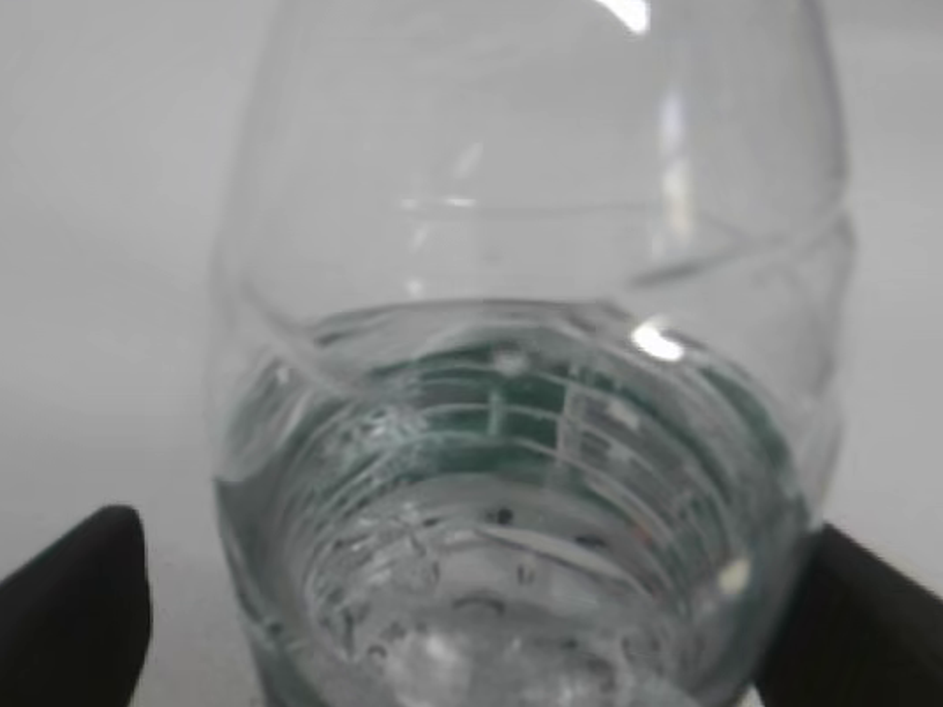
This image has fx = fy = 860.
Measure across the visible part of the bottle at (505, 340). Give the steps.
True size ≈ 17.6 cm
Edge pixels: (215, 340), (838, 340)
Size in pixels = 838 - 215 = 623 px
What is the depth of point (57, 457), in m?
0.210
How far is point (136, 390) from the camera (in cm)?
22.8
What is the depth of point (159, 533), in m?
0.193
